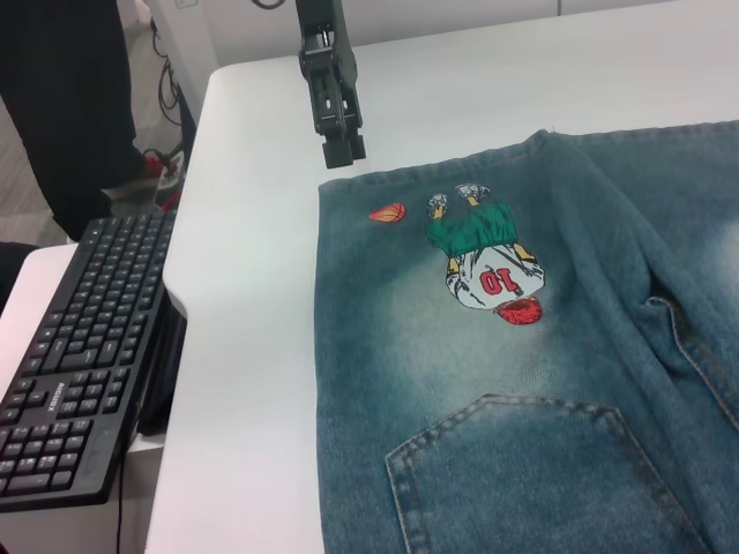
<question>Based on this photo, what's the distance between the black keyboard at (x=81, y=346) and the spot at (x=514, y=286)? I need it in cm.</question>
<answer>44.3</answer>
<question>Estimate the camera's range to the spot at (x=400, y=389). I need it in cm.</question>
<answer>37.7</answer>
